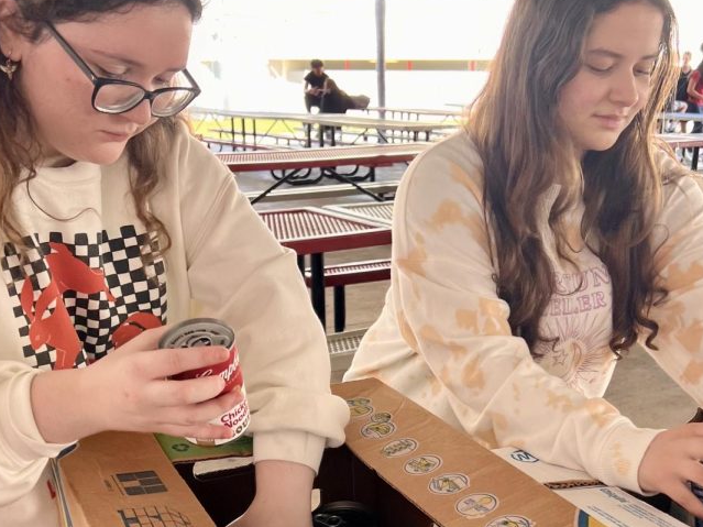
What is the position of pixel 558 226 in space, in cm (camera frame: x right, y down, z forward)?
(36, -6, 136)

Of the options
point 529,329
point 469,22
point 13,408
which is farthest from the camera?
point 469,22

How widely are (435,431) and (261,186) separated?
7.92 metres

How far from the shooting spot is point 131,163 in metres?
1.03

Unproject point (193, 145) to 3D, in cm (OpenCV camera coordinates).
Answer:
(-22, -16, 110)

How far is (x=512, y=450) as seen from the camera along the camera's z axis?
97 cm

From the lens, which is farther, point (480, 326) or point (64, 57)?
point (480, 326)

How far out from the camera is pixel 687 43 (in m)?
14.2

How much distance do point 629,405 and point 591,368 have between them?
1.72 m

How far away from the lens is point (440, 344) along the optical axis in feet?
4.02

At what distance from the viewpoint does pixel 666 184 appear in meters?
1.45

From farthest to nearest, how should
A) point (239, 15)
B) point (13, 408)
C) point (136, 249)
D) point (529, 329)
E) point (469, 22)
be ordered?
point (469, 22) > point (239, 15) > point (529, 329) > point (136, 249) > point (13, 408)

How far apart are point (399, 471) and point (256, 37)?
13410mm

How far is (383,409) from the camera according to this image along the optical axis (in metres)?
0.96

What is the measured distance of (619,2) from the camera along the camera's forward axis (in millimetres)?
1242

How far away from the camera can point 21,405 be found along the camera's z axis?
2.34 ft

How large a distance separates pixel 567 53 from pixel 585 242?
33 cm

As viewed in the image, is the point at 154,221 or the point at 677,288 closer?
the point at 154,221

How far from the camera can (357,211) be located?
3.48 meters

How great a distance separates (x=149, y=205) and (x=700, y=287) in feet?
3.01

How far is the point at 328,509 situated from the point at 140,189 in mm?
466

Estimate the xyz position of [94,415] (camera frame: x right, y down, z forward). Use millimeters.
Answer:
(-225, 133, 706)
